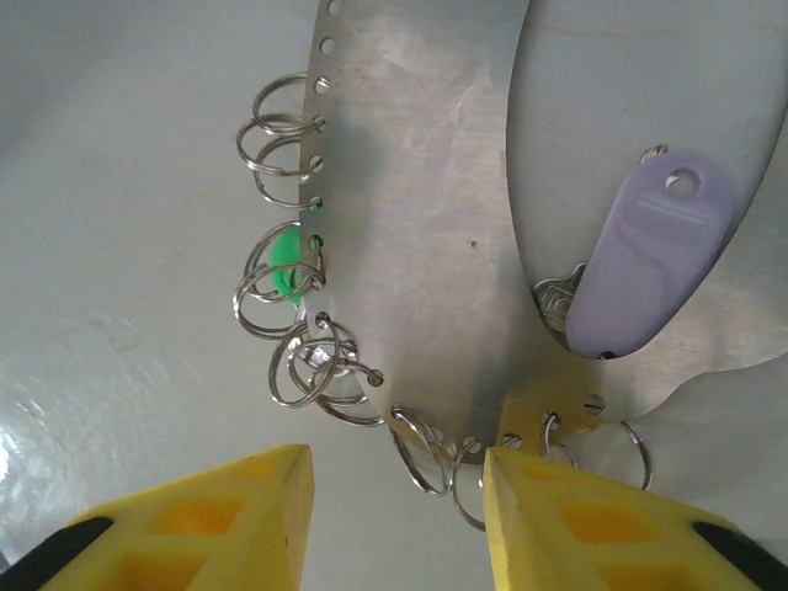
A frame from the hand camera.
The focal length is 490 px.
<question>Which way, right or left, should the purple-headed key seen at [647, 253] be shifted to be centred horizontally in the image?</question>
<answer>Left.</answer>
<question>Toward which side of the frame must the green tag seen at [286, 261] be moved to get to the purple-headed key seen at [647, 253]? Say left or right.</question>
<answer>Right.</answer>
